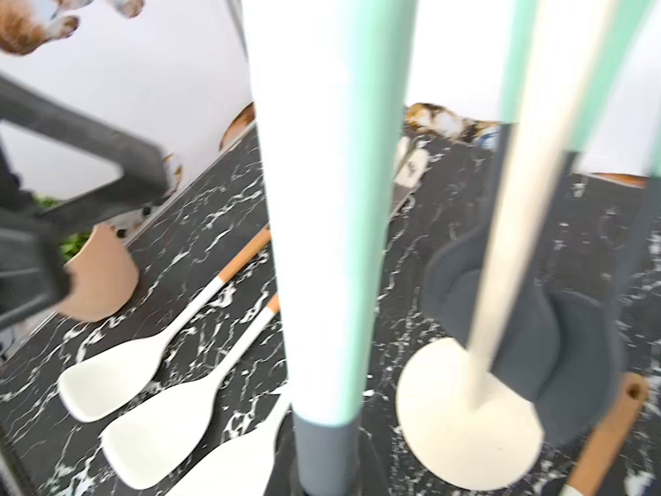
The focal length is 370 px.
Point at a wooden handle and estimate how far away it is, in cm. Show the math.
Position in the image: (601, 448)
Edge pixels: (578, 490), (641, 376)
Span in pixels = sqrt((641 - 578)^2 + (490 - 376)^2) = 130 px
Physical span: about 11.9 cm
Distance from the camera = focal length * physical span / span in pixels = 370 * 11.9 / 130 = 33.9 cm
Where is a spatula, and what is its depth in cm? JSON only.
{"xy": [101, 383], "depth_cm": 44.0}
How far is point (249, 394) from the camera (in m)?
0.432
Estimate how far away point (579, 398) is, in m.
0.245
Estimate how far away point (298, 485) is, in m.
0.070
